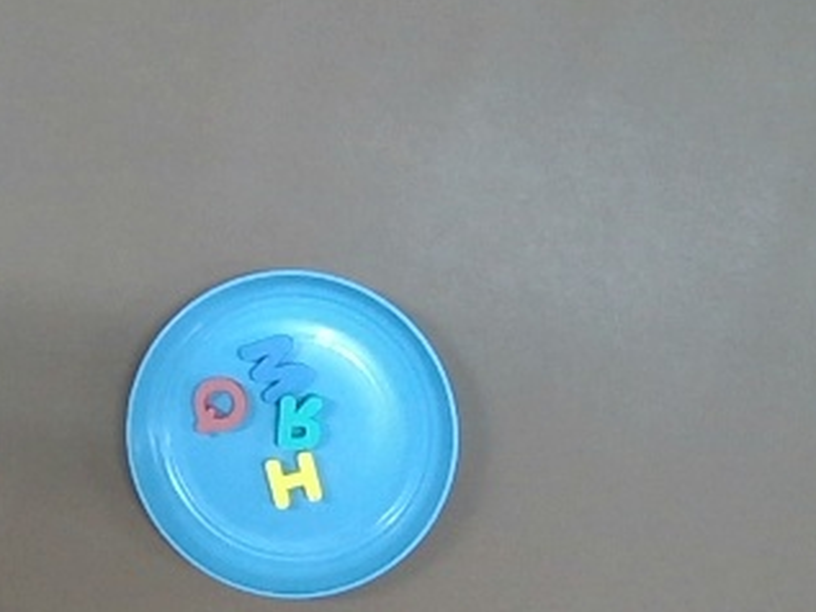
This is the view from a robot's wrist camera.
Does the blue plate have a width larger than 49 centimeters? True or false?
False.
Let me know the depth of the blue plate. Answer in cm. Answer in a sentence.
The camera sees the blue plate at a depth of 61.0 centimeters.
